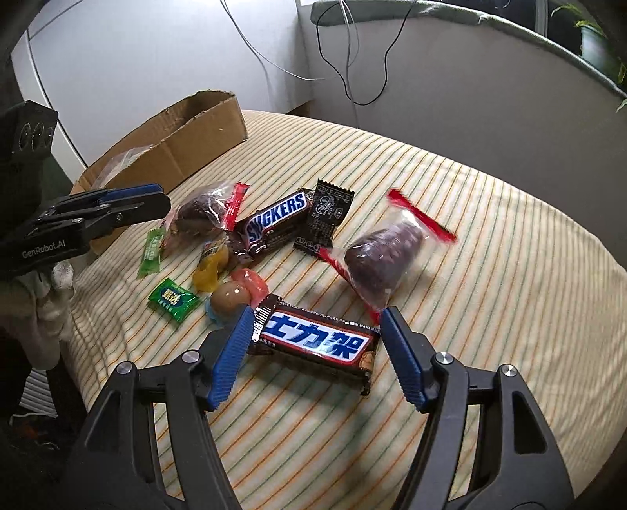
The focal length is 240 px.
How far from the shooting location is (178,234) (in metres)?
0.185

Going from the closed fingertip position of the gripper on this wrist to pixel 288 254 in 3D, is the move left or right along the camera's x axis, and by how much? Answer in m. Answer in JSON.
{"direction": "left", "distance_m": 0.020}

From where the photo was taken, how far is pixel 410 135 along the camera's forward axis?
541 mm

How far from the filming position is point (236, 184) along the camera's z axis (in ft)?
0.652

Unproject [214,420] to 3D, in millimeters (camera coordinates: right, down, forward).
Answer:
(-59, 102, 107)

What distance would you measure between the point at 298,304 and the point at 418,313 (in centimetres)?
7.4

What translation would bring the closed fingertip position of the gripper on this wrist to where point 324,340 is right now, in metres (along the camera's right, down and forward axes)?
(0.004, 0.010, -0.015)

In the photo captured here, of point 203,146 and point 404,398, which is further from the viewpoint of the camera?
point 203,146

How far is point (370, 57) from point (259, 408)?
2.138 feet

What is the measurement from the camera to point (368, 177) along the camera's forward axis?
0.673 ft

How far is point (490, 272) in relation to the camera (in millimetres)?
134

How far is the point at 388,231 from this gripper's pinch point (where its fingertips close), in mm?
60

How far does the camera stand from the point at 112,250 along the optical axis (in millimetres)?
202

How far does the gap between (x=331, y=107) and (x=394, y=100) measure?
20.2 centimetres

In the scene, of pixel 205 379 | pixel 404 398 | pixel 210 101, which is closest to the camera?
pixel 205 379

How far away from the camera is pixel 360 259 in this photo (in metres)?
0.127

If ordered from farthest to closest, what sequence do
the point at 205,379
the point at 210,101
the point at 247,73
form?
1. the point at 247,73
2. the point at 210,101
3. the point at 205,379

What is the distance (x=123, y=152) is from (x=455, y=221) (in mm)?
458

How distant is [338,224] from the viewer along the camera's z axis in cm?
16.0

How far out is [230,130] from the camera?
25.6cm

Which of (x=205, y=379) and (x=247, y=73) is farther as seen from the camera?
(x=247, y=73)

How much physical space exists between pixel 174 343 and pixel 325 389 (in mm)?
106

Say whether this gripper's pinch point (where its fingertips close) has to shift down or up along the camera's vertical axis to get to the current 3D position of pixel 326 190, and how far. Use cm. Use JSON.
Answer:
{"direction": "up", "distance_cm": 7.6}

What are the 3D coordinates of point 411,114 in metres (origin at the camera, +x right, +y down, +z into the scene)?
(0.237, -0.327, 0.494)

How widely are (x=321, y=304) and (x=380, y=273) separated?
0.044m

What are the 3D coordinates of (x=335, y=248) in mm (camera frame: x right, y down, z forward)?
(14, 0, 168)

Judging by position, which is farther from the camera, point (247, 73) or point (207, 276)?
point (247, 73)
